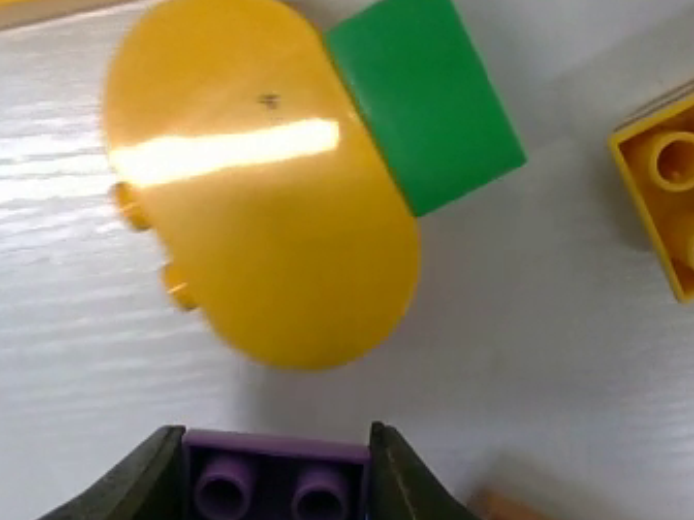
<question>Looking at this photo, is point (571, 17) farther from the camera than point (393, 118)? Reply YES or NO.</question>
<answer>YES</answer>
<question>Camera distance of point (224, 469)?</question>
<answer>The depth at point (224, 469) is 125 millimetres.</answer>
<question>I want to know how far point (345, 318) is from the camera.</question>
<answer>Seen from the camera, point (345, 318) lies at a depth of 132 millimetres.</answer>
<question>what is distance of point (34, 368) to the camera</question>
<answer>From where the picture was taken, point (34, 368) is about 170 millimetres away.</answer>
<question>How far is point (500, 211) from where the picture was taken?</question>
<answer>From where the picture was taken, point (500, 211) is about 158 millimetres away.</answer>
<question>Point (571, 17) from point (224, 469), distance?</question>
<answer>The actual distance between point (571, 17) and point (224, 469) is close to 100 millimetres.</answer>
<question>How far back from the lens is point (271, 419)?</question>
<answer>Point (271, 419) is at a depth of 169 millimetres.</answer>
